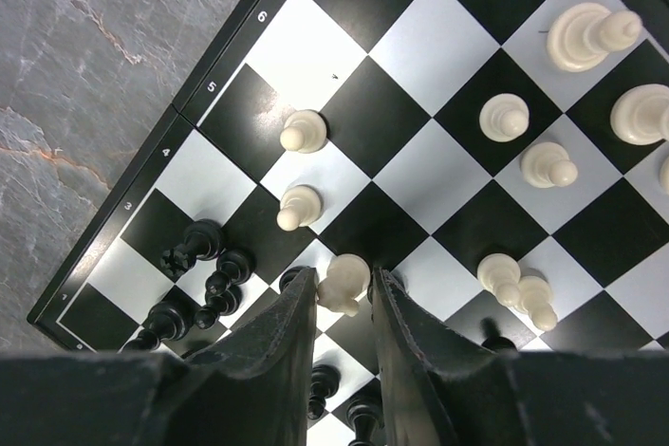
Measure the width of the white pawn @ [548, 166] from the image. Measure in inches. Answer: 0.6 inches
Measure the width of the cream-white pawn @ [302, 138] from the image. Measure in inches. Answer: 0.6 inches
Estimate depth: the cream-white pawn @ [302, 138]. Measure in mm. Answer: 145 millimetres
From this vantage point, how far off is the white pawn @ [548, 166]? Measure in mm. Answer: 136 millimetres
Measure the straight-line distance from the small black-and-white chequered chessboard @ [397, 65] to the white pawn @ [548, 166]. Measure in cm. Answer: 6.2 centimetres
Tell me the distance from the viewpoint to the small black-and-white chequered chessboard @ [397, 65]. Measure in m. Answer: 0.142 metres
